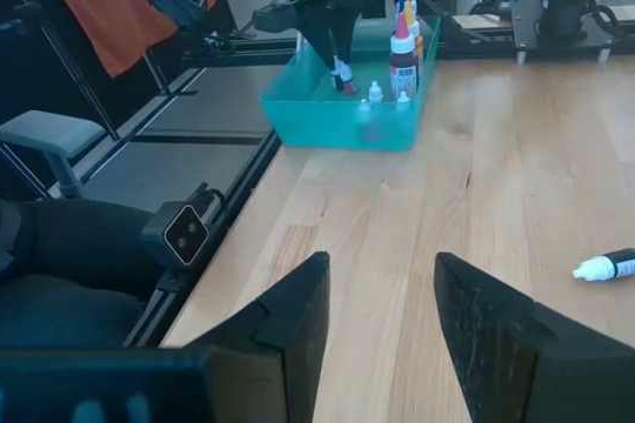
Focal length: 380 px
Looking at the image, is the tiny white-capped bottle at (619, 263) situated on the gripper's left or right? Right.
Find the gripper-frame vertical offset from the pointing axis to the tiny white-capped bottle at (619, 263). Down 81 millimetres.
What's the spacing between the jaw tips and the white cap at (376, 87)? 394 millimetres.
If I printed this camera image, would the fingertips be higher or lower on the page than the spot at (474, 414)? Higher.
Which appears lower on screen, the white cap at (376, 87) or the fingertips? The fingertips.
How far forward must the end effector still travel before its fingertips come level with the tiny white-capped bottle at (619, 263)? 152 millimetres.
